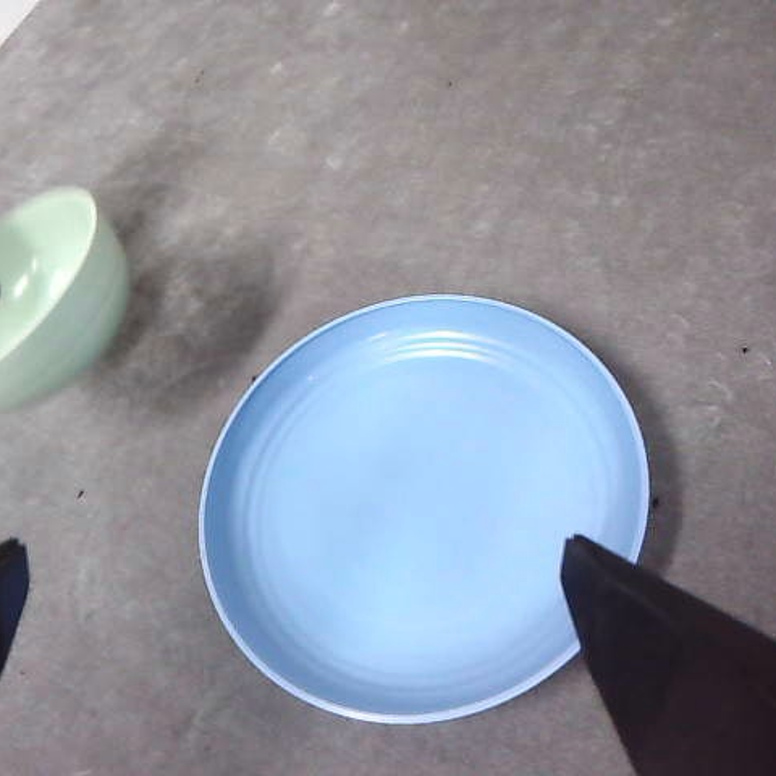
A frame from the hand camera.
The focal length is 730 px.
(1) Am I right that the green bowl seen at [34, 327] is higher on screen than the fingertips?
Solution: yes
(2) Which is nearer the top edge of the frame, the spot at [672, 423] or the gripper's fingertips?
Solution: the spot at [672, 423]
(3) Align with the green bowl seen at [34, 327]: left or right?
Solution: left
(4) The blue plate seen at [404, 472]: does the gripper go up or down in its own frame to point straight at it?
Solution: down
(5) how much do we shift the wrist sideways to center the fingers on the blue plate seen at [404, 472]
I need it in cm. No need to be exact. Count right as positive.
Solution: +5
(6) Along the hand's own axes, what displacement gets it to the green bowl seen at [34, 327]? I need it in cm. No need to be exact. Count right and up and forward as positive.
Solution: [-12, -2, +21]
